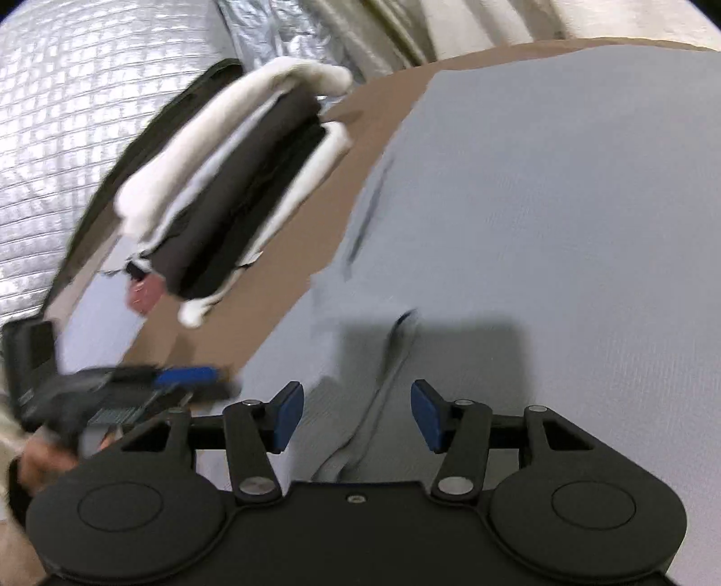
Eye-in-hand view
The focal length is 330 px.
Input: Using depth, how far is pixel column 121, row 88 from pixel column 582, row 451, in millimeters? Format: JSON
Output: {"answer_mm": 1106}
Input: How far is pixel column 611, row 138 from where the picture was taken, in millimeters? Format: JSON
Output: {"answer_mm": 183}
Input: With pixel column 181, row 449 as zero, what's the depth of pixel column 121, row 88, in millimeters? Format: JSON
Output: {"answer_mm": 522}
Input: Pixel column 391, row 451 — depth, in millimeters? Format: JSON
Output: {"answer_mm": 158}
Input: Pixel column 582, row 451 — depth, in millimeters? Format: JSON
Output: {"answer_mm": 60}
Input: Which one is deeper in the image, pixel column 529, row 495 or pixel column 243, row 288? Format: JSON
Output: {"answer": "pixel column 243, row 288"}
